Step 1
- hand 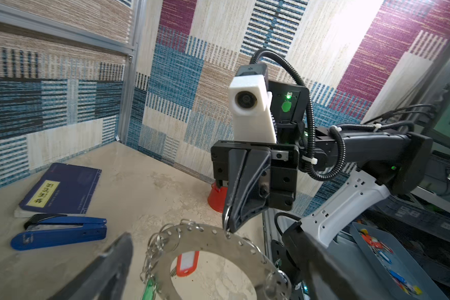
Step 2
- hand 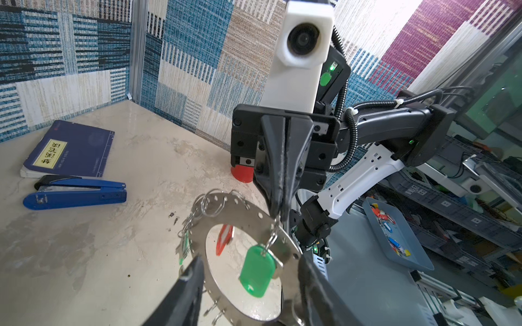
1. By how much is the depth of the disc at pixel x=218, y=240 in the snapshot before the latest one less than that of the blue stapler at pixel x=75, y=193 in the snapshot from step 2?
23.1 cm
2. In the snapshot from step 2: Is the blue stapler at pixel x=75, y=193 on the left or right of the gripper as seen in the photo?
left
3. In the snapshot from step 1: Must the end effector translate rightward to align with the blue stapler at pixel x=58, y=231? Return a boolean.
false
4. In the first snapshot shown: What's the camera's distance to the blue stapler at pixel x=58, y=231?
roughly 36.0 cm
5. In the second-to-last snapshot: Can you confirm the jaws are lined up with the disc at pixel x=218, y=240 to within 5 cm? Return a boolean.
true
